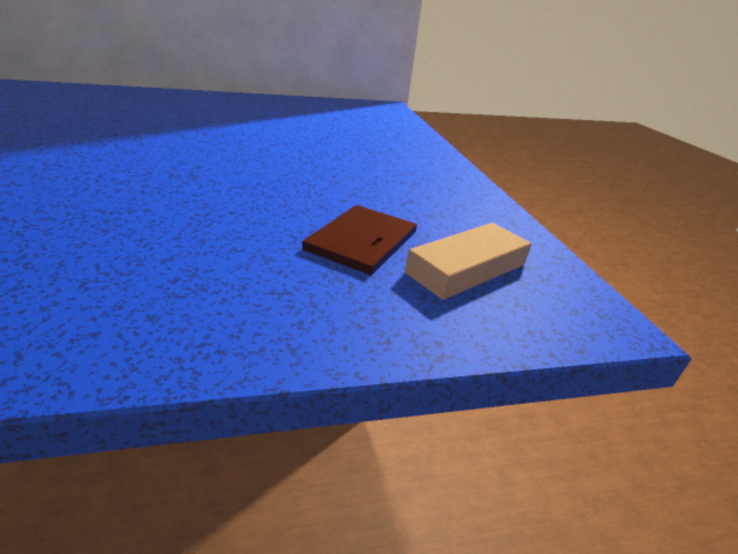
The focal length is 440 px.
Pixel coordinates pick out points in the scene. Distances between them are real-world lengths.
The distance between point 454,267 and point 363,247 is 75mm.
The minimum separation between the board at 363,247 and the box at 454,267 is 19mm.
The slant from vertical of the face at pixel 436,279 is 0°.
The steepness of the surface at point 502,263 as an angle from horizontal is 90°.
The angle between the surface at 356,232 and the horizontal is 0°.
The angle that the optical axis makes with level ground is 33°.
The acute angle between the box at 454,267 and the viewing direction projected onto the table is 49°.
